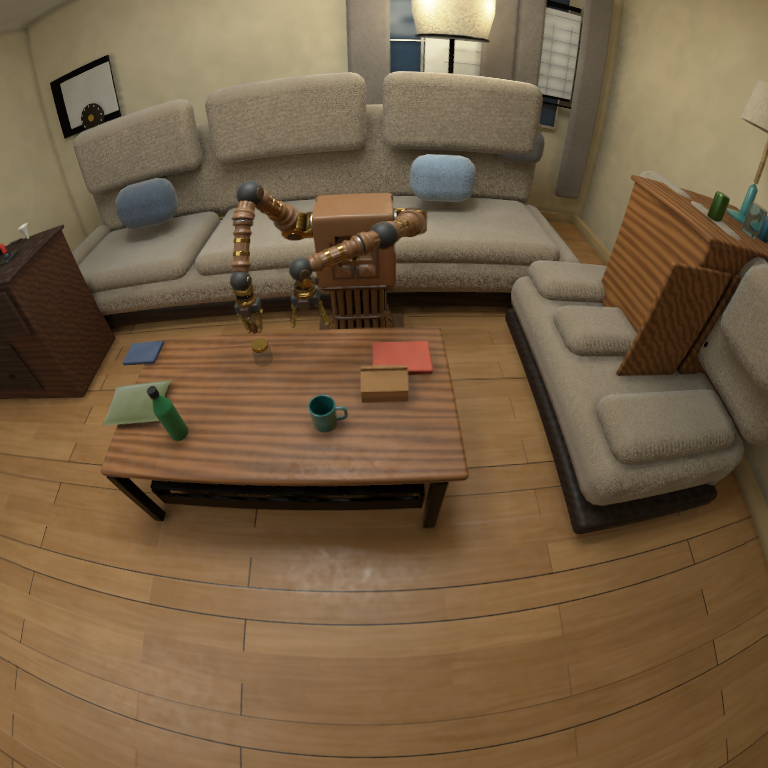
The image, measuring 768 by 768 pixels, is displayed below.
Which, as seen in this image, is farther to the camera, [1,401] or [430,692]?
[1,401]

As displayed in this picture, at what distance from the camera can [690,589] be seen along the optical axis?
3.855ft

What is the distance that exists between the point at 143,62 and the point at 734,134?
170.86 inches

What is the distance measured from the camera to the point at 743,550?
4.046ft

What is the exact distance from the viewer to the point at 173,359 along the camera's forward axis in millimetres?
1484

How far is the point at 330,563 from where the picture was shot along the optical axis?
1382 mm

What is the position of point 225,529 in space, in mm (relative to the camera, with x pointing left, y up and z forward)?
(665, -610, 1458)

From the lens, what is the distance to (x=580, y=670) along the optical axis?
104.4cm

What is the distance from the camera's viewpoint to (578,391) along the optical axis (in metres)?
1.43

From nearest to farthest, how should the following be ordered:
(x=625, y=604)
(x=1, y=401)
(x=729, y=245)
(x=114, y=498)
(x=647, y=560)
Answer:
(x=729, y=245), (x=625, y=604), (x=647, y=560), (x=114, y=498), (x=1, y=401)

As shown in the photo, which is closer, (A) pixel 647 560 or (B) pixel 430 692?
(B) pixel 430 692

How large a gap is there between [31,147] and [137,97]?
46.85 inches

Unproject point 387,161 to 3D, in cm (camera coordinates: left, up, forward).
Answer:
(-2.3, 145.5, 225.4)

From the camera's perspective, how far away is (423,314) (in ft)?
7.71

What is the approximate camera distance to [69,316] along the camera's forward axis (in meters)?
1.76

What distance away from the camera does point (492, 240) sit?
1.99 m

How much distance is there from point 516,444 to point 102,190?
10.338 feet

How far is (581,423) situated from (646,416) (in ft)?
0.86

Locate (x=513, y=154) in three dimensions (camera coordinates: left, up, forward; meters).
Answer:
(-0.831, 1.473, 2.096)

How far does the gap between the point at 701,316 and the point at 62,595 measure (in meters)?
3.05

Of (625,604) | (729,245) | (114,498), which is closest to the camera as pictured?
(729,245)

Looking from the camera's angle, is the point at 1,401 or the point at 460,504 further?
the point at 1,401

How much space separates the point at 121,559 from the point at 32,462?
1.01 metres
